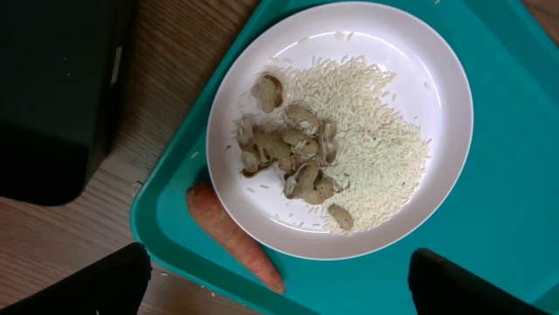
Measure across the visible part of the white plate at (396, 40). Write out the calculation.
True size ~ 18.2 cm
Edge pixels: (208, 131), (471, 131)
Size in the image = 471 - 208 = 263 px
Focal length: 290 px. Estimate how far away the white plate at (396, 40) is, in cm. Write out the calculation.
Distance from the camera = focal length * true size / size in the image = 290 * 18.2 / 263 = 20.1 cm
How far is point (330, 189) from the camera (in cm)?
20.5
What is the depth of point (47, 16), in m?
0.172
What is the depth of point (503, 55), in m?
0.203
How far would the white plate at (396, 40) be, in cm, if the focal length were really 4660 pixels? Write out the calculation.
Distance from the camera = focal length * true size / size in the image = 4660 * 18.2 / 263 = 322.5 cm
